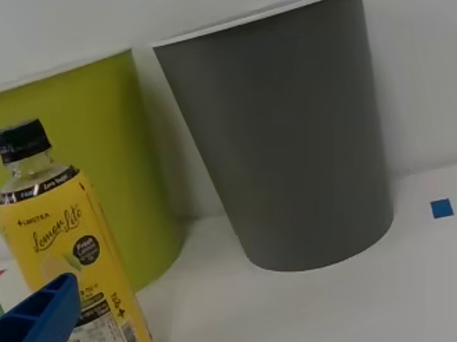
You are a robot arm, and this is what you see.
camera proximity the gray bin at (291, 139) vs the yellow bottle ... the yellow bottle
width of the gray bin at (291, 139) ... 16.8 centimetres
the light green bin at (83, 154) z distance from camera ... 48.6 centimetres
